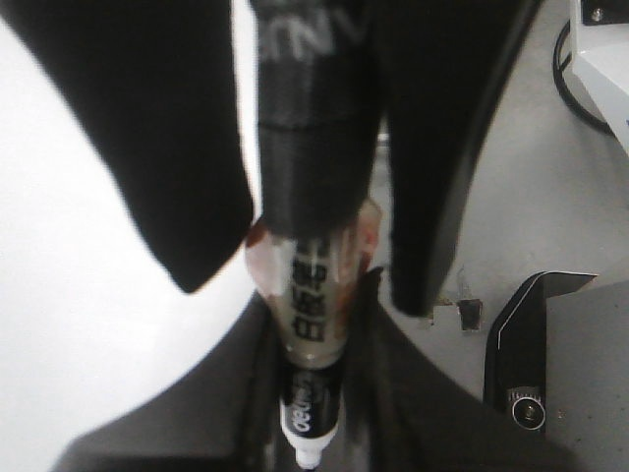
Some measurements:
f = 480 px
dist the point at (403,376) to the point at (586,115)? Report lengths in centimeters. About 125.0 cm.
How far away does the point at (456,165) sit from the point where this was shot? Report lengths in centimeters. About 6.6 cm.
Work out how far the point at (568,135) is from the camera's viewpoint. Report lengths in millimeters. About 1127 mm.
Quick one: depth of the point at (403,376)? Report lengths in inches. About 3.2 in.
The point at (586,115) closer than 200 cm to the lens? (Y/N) Y.
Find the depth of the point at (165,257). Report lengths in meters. About 0.096 m.
